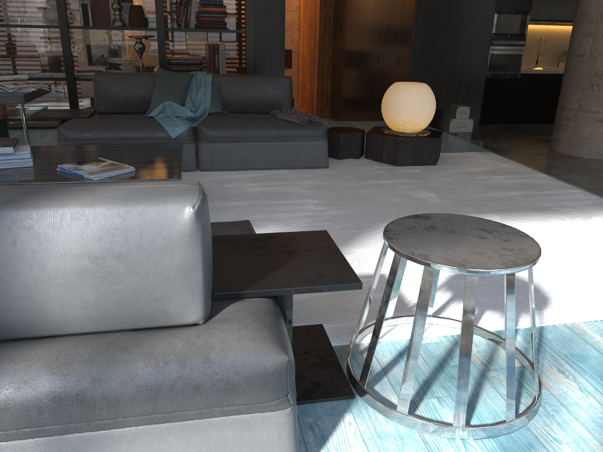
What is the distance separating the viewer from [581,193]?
3.72 meters

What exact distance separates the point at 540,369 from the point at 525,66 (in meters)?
9.96

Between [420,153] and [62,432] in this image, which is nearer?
[62,432]

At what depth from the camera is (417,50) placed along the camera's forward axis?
6.10 metres

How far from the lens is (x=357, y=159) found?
4.57 meters

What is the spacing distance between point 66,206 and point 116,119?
307cm

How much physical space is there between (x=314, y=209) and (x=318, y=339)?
1.49 m

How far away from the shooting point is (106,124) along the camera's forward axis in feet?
12.7

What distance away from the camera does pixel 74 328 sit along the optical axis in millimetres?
1189

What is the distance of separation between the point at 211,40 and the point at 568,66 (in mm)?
4773

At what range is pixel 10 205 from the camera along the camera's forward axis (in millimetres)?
1112

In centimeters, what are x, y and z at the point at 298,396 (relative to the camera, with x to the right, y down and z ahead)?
(-1, 51, 157)

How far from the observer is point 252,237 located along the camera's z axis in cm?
175

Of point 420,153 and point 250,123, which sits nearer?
point 250,123

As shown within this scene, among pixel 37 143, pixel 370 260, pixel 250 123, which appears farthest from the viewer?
pixel 37 143

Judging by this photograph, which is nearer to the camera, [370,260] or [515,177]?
[370,260]

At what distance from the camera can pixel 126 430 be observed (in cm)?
113

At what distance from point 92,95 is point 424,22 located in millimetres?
3941

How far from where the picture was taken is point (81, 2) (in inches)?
226

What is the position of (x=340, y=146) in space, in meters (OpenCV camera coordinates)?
(0.33, -0.68, 4.50)

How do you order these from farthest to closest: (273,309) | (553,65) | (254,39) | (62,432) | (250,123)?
(553,65)
(254,39)
(250,123)
(273,309)
(62,432)

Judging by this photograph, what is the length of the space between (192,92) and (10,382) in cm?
351

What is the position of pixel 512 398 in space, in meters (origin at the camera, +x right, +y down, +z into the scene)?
(0.58, 0.48, 1.44)
